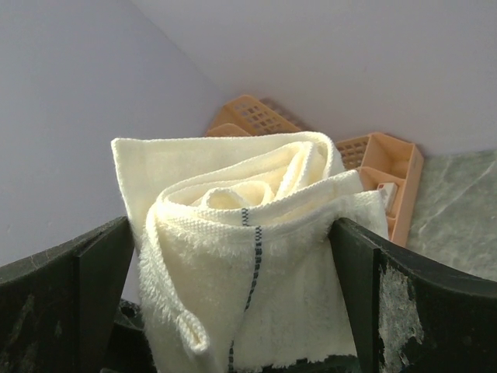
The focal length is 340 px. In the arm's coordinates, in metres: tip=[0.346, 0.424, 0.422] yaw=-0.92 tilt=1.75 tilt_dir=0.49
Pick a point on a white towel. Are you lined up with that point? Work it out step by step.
White towel: at (235, 200)
Spot straight below the gripper: (232, 227)
Offset right in the picture ≈ 0.014 m
Offset up in the picture ≈ -0.006 m (as if seen from straight overhead; perspective puts the point's pixel above the landing spot)
Picture right, in the arm's axes = (cos(yaw), sin(yaw)) = (cos(-0.92), sin(-0.92)) = (0.606, -0.796)
Picture up, in the arm's axes = (-sin(yaw), cos(yaw)) = (0.796, 0.606)
Move = offset right * picture right + offset up * picture up = 0.014 * (0.606, -0.796) + (-0.006) * (0.796, 0.606) = (0.004, -0.015) m
Target = tip + move = (0.346, 0.424) + (0.004, -0.015) = (0.350, 0.409) m
Distance to move = sqrt(0.004^2 + (-0.015)^2) = 0.016 m
Lined up (within 0.02 m)? 0.016 < 0.02, so yes
